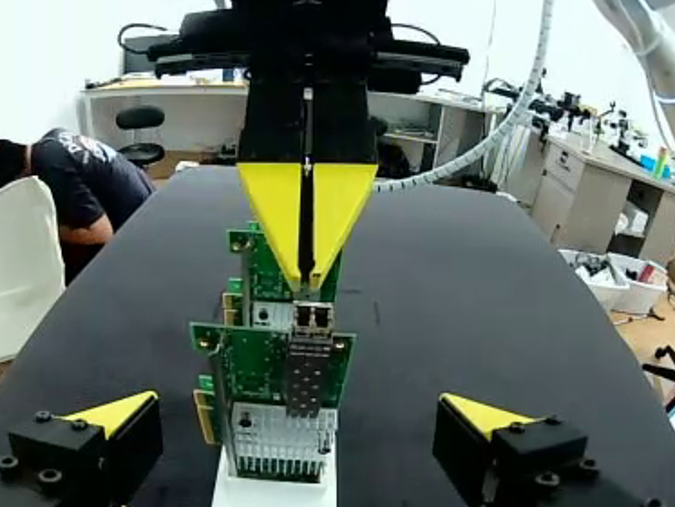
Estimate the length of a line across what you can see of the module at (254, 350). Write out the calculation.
True size ≈ 6.5 cm
Endpoints: (192, 339), (346, 368)
Size in the image = √((346 − 192)² + (368 − 339)²) = 157 px
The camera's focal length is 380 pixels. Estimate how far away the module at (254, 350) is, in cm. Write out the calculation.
Distance = focal length × true size ÷ size in the image = 380 × 6.5 ÷ 157 = 15.7 cm
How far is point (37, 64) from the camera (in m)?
1.744
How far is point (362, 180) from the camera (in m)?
0.120
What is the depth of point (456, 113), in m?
2.487
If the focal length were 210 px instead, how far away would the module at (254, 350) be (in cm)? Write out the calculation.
Distance = focal length × true size ÷ size in the image = 210 × 6.5 ÷ 157 = 8.7 cm
